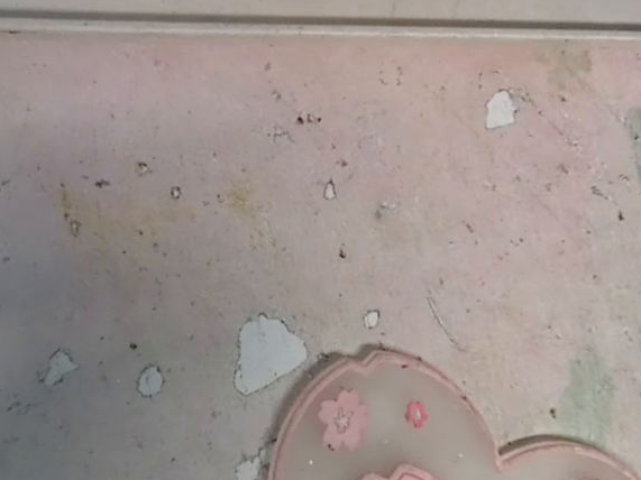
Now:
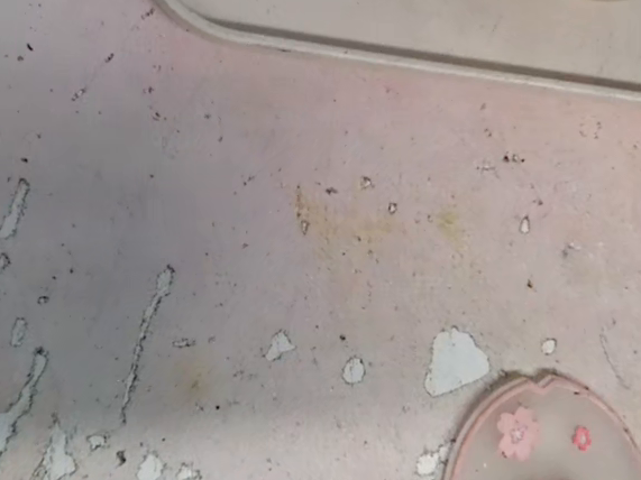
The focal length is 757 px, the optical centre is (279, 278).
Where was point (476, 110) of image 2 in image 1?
[262, 72]
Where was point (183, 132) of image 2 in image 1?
out of view
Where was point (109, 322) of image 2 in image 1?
out of view
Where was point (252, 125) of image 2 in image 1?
out of view
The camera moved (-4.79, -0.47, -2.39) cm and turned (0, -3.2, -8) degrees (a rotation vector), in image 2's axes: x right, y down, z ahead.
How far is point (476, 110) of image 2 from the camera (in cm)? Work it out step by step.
In image 1: (262, 72)
Lens distortion: small, but non-square pixels can throw off triangulation
Depth by eye ≈ 24.0 cm
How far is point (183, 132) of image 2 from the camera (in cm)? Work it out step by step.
In image 1: out of view, so can't triangulate
Depth by eye ≈ 22.2 cm
